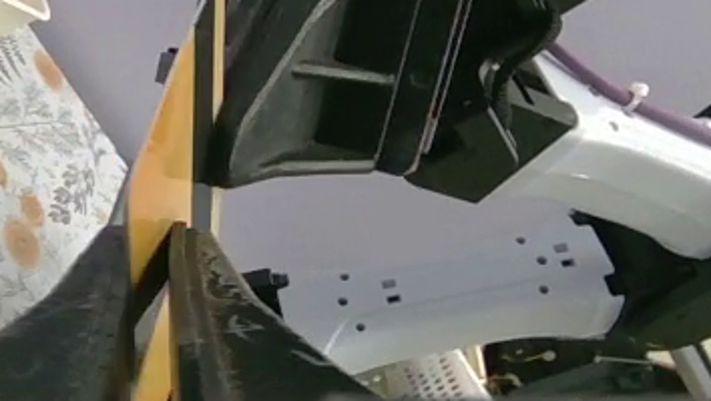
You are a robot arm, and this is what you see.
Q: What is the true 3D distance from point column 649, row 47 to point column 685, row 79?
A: about 45 millimetres
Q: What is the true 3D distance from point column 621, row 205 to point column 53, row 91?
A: about 479 millimetres
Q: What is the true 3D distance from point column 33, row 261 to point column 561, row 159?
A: about 361 millimetres
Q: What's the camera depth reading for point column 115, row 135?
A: about 807 millimetres
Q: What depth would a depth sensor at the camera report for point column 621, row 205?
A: about 460 millimetres
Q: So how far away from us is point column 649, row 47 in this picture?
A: about 777 millimetres
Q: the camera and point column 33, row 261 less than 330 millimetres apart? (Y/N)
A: N
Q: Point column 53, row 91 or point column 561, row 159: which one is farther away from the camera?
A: point column 53, row 91
